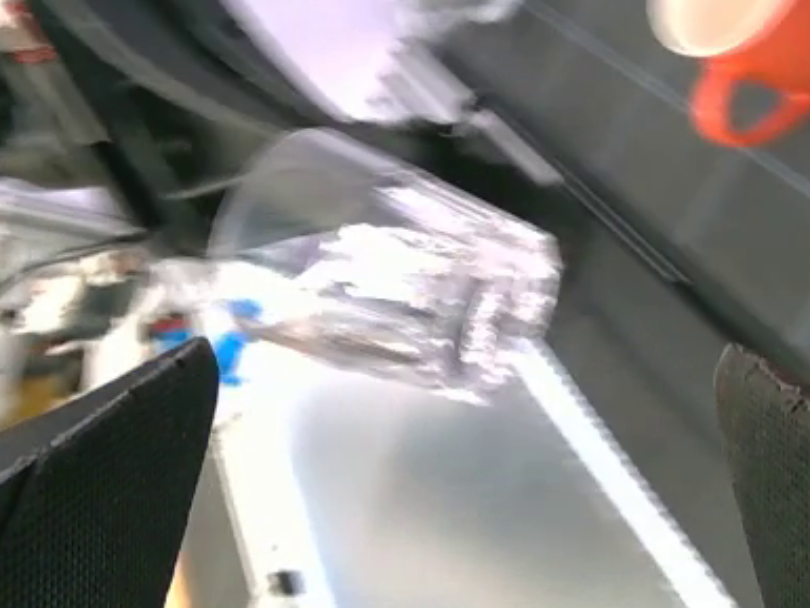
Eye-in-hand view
[request] Relative to my gripper, is the orange mug on the left or the right?
A) left
B) right
[reply] B)
[request] After a 10cm push forward along its pointing axis, is the end effector still shy of the orange mug?
A) Yes
B) No
[reply] A)
